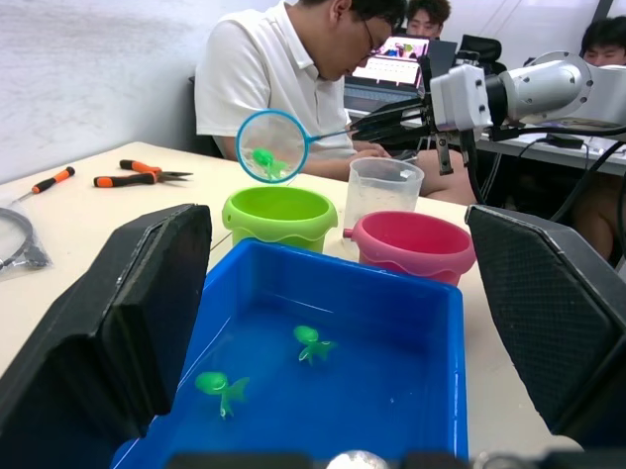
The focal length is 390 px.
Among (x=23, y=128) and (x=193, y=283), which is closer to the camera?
(x=193, y=283)

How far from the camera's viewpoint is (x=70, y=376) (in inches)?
2.15

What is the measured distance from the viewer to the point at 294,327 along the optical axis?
0.346m

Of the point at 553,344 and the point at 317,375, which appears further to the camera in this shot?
the point at 317,375

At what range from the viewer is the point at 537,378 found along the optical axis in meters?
0.071

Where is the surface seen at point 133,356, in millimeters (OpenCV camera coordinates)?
(-29, 20, 61)

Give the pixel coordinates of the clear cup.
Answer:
[381,190]

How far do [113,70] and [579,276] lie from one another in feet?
2.835

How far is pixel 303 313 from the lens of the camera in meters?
0.354

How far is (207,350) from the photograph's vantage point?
0.988ft

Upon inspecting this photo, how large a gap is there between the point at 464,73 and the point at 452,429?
0.268m

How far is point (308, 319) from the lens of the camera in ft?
1.160

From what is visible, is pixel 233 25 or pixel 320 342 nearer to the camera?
pixel 320 342

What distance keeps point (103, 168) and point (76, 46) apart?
212 mm

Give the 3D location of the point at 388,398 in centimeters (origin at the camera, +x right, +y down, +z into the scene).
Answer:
(5.6, 12.2, 28.8)

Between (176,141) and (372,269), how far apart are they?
2.553ft

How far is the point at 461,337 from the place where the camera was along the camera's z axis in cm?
26.3

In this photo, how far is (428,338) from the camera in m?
0.322
